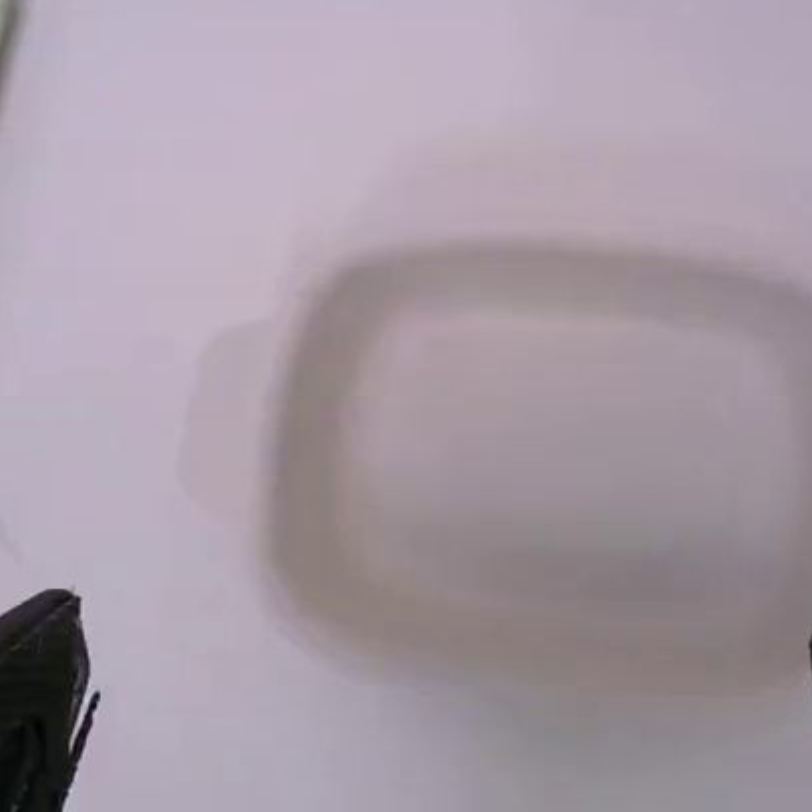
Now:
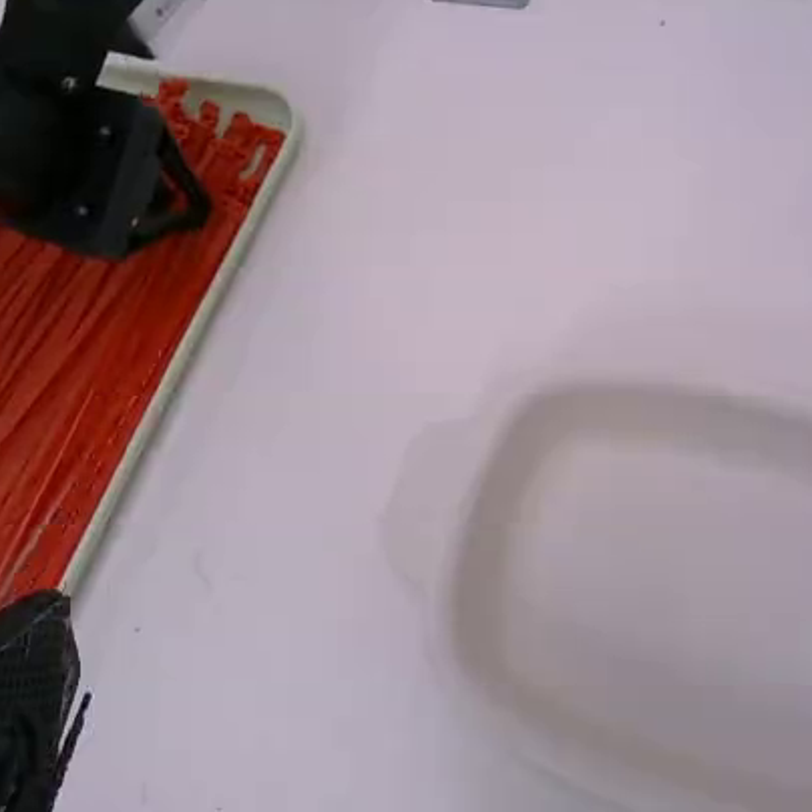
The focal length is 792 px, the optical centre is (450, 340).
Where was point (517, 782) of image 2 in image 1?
[386, 688]
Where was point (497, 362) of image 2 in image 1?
[297, 238]
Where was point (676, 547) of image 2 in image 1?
[519, 412]
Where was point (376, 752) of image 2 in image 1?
[234, 690]
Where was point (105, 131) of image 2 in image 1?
moved
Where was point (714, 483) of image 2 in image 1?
[551, 335]
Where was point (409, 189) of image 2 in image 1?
[161, 43]
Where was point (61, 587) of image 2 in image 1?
out of view
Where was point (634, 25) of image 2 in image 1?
out of view
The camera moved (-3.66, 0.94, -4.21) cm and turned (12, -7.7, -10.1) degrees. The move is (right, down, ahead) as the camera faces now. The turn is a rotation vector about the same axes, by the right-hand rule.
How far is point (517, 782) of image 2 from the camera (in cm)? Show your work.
Match in image 1: (386, 688)
Lens distortion: small
Without the rotation = (386, 688) rotated by (-12, 7.7, 10.1) degrees = (408, 895)
Shift in y = 895 - 782 = 113 px
Pixels from centre = 895 - 340 = 555 px
Depth = (focal length · move down - pixels from centre · move ahead) / shift = (792 · 0.94 - 555 · (-4.21)) / 113 = (744.48 - (-2336.55)) / 113 = 3081.03 / 113 = 27.3 cm
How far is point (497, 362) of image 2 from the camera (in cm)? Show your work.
Match in image 1: (297, 238)
Lens distortion: small
Without the rotation = (297, 238) rotated by (-12, 7.7, 10.1) degrees = (411, 389)
Shift in x = 411 - 497 = -86 px
Pixels from centre = 411 - 450 = -39 px
Depth = (focal length · move right - pixels from centre · move ahead) / shift = (792 · (-3.66) - (-39) · (-4.21)) / (-86) = (-2898.72 - 164.19) / (-86) = -3062.91 / (-86) = 35.6 cm
